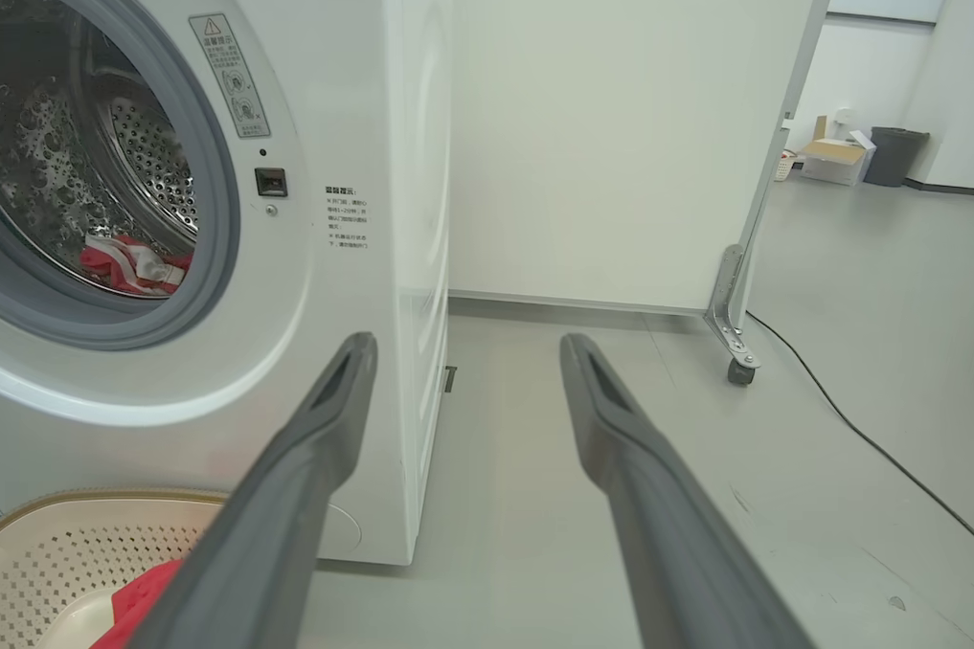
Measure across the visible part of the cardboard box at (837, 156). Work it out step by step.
Real span ≈ 31.9 cm
Edges: (809, 144), (866, 168)
Apparent span = √((866 − 809)² + (168 − 144)²) = 62 px
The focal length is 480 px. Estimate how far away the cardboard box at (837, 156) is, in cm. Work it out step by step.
Depth = focal length × real span / apparent span = 480 × 31.9 / 62 = 247.0 cm
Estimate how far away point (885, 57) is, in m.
2.244
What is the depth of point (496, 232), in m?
0.935
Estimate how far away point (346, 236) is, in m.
0.326
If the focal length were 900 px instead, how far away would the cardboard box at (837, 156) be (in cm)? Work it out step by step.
Depth = focal length × real span / apparent span = 900 × 31.9 / 62 = 463.1 cm
